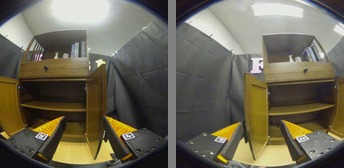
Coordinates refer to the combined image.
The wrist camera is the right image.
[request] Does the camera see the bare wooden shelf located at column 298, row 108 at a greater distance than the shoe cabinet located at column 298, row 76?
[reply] yes
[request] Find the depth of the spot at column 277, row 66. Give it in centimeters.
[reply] about 51.9cm
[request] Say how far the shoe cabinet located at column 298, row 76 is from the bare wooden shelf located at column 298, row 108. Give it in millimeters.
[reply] about 302mm
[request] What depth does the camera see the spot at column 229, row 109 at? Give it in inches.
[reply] about 40.8in
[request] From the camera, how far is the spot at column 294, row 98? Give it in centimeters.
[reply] about 74.5cm
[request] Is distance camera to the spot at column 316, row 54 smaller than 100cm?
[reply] yes
